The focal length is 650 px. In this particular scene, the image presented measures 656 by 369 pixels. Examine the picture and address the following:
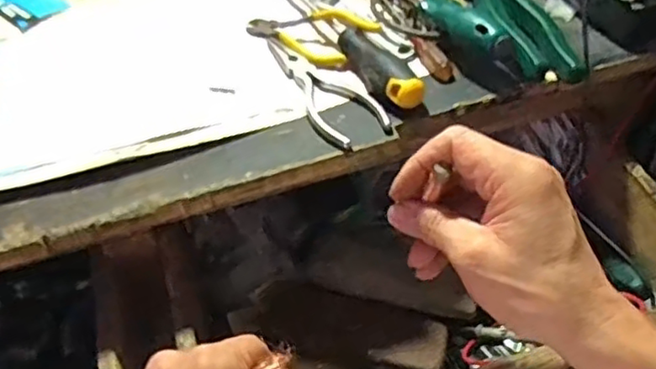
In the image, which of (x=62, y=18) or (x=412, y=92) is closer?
(x=412, y=92)

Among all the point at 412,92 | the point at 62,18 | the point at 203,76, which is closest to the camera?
the point at 412,92

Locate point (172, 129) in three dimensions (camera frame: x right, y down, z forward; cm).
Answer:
(-11.3, -3.8, 48.7)

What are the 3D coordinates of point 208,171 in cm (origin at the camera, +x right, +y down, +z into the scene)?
(-8.1, -0.7, 45.2)

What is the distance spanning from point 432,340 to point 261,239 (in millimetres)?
171

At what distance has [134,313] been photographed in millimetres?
507

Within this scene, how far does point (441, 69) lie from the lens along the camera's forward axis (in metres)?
0.508

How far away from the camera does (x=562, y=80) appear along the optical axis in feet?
1.623

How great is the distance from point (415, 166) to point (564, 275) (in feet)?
0.324

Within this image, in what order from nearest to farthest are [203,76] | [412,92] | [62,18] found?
[412,92]
[203,76]
[62,18]

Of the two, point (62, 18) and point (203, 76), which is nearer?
point (203, 76)

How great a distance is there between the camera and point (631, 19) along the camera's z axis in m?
0.517

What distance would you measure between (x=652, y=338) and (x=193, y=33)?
17.75 inches

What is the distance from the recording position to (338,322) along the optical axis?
541mm

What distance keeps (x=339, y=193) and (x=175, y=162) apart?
0.155 m

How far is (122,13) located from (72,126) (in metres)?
0.165

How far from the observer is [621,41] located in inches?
20.70

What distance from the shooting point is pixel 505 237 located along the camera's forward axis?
0.319 meters

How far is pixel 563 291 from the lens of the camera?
0.308 metres

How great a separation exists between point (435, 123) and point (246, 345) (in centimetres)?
21.6

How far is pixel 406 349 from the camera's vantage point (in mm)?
513

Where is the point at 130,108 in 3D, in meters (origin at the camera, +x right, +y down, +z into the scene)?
(-0.151, -0.056, 0.514)
